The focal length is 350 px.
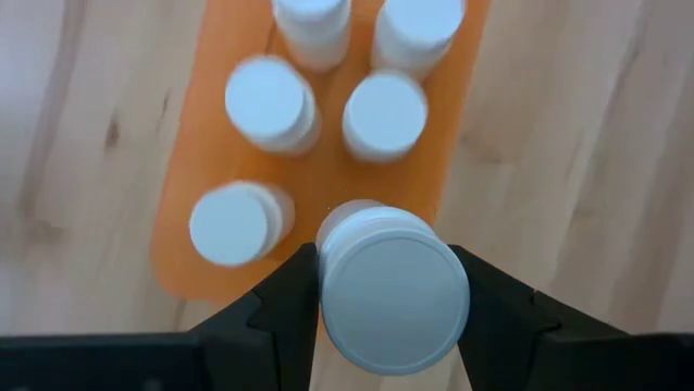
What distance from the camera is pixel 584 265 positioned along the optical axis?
9.26 inches

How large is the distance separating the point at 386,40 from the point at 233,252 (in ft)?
0.422

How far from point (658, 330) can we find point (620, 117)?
14.9cm

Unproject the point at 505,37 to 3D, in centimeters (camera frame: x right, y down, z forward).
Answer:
(10.4, -10.3, 22.9)

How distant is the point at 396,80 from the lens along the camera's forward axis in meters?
0.160

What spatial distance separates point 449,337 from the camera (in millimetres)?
83

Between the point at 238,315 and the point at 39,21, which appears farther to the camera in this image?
the point at 39,21

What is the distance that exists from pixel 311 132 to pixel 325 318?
132 millimetres

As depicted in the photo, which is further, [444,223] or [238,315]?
[444,223]

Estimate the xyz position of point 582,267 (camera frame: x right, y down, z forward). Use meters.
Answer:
(0.160, 0.049, 0.235)

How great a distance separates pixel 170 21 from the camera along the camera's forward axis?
0.744 feet

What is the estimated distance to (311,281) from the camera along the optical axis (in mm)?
84

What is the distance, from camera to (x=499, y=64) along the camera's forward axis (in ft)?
0.754

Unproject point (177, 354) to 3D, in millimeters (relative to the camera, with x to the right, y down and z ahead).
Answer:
(-17, 16, 35)

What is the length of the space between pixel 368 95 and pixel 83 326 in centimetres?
24.0

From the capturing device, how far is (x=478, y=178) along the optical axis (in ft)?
0.763

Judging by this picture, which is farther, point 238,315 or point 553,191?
point 553,191

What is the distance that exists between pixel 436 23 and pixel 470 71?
8.1 centimetres

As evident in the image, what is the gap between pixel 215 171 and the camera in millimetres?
230

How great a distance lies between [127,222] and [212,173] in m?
0.065

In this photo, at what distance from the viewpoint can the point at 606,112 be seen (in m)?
0.232
